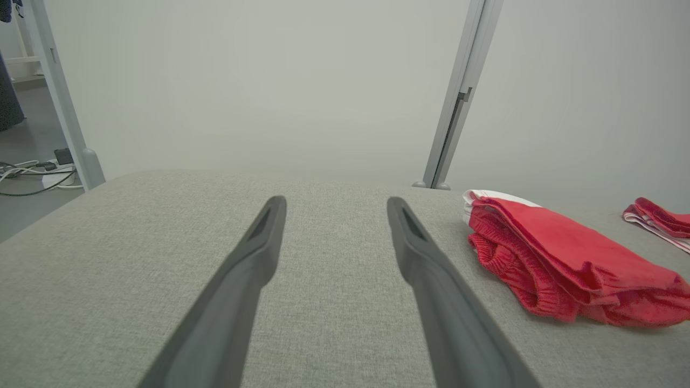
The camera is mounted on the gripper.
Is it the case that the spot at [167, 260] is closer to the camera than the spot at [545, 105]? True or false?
true
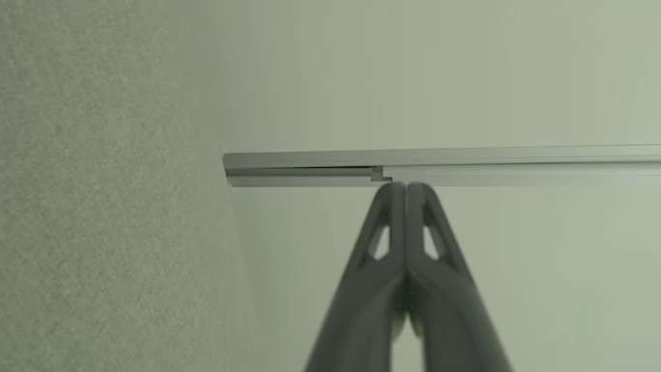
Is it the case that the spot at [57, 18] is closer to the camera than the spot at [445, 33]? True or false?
true
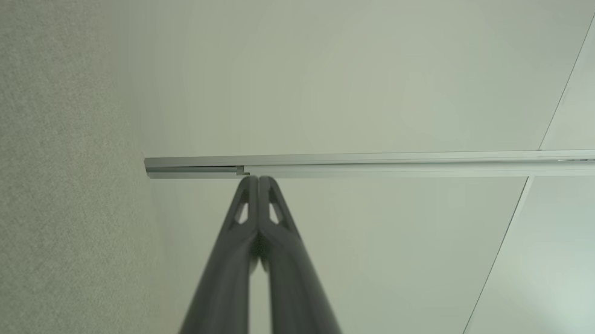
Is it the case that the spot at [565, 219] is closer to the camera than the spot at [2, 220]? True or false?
false
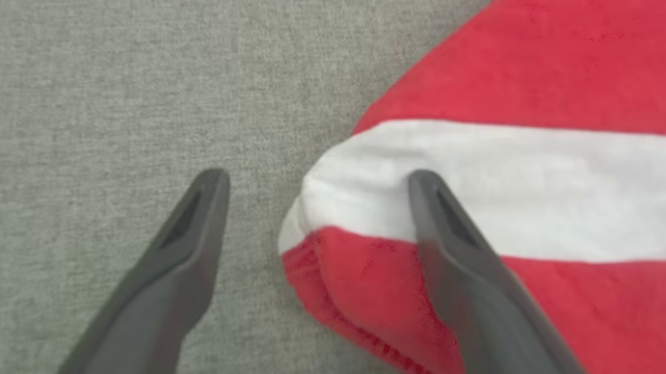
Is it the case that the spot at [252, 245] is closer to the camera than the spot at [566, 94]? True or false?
false
